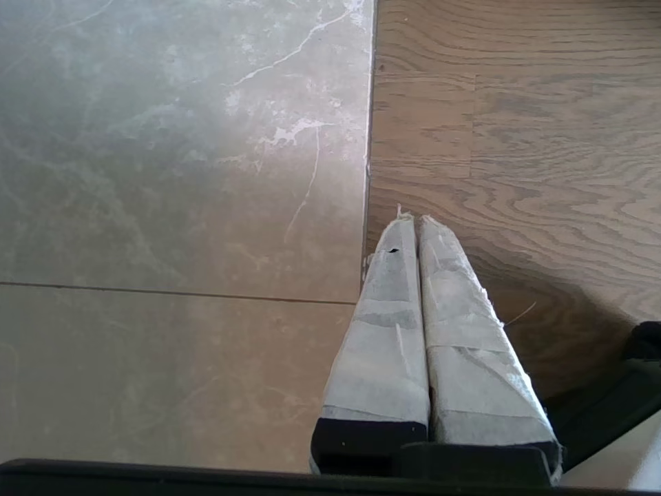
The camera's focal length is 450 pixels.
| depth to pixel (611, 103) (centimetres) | 53 |
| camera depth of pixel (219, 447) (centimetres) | 62 |
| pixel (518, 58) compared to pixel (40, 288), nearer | pixel (518, 58) |
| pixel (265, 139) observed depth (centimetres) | 59 |
